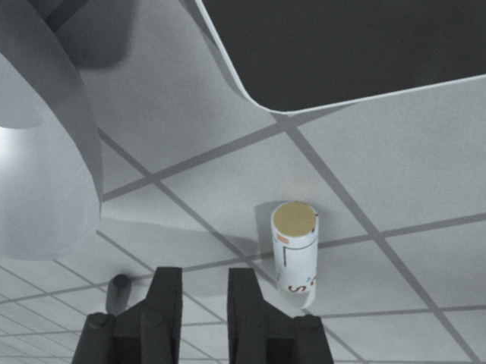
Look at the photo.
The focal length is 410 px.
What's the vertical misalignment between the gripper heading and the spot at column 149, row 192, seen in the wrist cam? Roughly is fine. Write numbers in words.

Up by two centimetres.

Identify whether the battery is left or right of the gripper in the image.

Right.

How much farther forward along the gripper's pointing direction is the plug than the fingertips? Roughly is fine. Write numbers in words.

Five centimetres.

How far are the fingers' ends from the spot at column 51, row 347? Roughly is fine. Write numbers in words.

Thirty-two centimetres.

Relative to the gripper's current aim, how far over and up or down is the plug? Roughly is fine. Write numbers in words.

Left by four centimetres, down by five centimetres.

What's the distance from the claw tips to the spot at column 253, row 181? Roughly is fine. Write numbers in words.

Four centimetres.

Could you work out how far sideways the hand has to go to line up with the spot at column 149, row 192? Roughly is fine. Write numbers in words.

Left by two centimetres.

